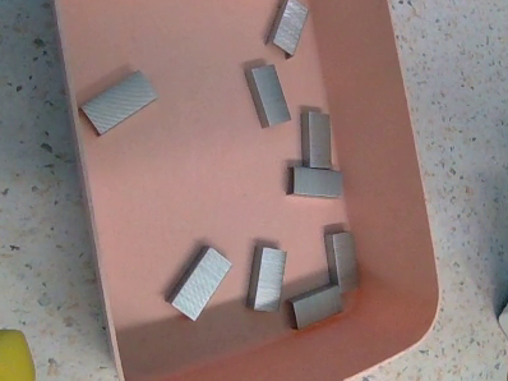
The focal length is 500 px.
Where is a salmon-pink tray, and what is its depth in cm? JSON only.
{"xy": [389, 51], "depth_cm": 20.4}
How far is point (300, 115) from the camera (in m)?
0.23
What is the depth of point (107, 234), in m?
0.18
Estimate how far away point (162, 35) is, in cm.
19.8
